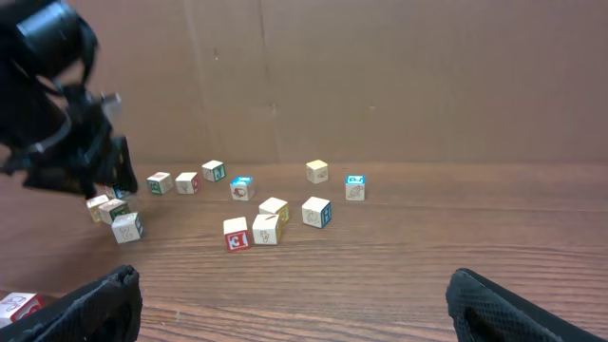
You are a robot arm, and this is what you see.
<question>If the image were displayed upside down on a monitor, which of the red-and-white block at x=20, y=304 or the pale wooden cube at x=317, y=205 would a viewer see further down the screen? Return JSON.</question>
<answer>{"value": "the pale wooden cube"}</answer>
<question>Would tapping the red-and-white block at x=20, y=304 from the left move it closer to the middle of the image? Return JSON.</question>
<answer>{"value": "yes"}</answer>
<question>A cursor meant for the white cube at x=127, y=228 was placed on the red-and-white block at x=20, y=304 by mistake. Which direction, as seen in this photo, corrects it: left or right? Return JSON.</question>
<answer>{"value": "right"}</answer>
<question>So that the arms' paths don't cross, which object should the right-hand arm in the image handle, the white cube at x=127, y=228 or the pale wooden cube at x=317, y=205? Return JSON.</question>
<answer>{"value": "the pale wooden cube"}</answer>
